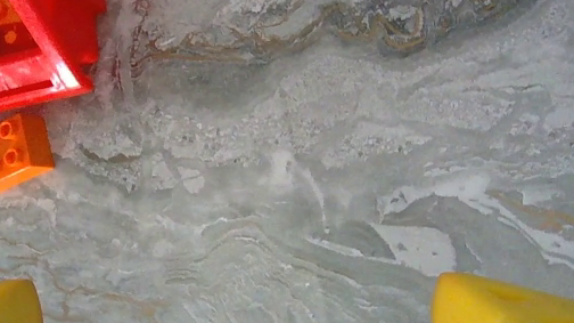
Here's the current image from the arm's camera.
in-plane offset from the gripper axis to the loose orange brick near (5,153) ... 123 mm left and 41 mm down
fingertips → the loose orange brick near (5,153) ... 193 mm
